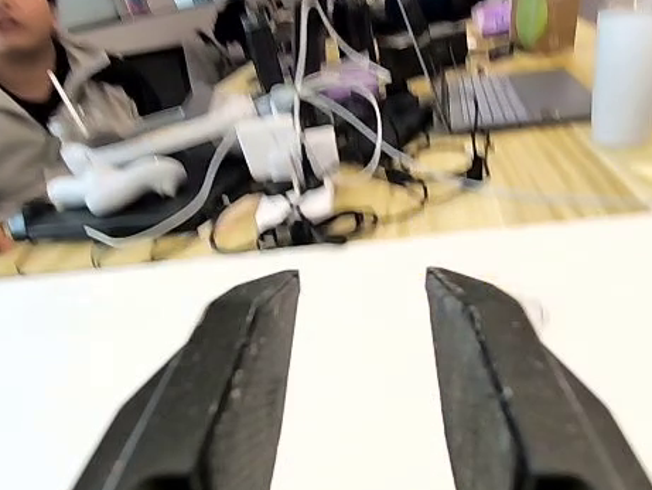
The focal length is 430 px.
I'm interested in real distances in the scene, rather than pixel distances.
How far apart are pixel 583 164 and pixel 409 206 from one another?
22.0 cm

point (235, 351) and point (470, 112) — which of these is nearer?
point (235, 351)

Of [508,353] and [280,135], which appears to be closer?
[508,353]

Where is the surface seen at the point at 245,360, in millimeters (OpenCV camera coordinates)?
(-12, 17, 64)

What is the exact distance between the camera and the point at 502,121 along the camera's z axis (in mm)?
641

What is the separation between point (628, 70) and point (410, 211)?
30.2 cm

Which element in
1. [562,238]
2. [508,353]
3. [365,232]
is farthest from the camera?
[365,232]

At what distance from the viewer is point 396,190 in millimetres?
549

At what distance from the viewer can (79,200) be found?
66.5 cm

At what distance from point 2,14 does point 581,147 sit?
1007 mm

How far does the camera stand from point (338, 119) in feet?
1.977

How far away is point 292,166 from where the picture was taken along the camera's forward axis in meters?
0.568

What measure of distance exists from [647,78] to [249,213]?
0.507m

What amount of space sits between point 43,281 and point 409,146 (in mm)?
509

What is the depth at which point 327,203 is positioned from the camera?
513 millimetres

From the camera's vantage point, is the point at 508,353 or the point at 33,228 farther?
the point at 33,228

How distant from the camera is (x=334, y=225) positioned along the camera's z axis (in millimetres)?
485

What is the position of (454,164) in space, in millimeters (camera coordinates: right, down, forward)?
(175, -109, 573)

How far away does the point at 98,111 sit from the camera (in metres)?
0.872

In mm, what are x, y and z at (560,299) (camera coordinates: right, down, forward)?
(186, 43, 325)

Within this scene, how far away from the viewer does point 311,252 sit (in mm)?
456

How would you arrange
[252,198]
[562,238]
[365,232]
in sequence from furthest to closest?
[252,198], [365,232], [562,238]

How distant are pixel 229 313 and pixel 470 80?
96.2 cm
